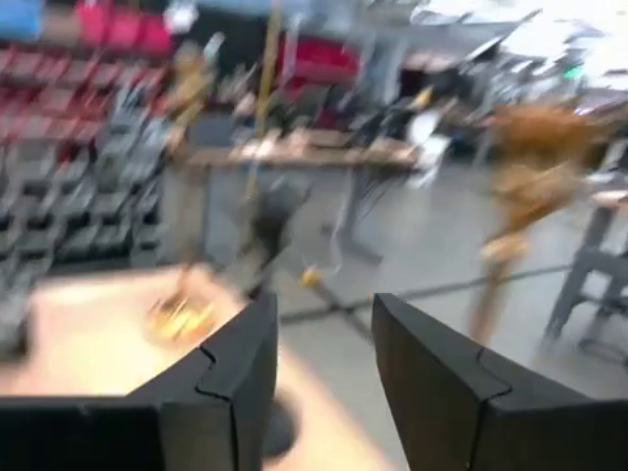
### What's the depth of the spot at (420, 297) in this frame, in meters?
~2.672 meters

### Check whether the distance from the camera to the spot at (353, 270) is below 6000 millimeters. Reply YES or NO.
YES

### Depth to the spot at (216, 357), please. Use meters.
~0.068 meters

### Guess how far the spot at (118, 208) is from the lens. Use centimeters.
~205.7 centimeters

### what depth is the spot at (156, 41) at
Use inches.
~74.7 inches

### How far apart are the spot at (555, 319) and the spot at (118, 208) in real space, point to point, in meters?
~2.501 meters

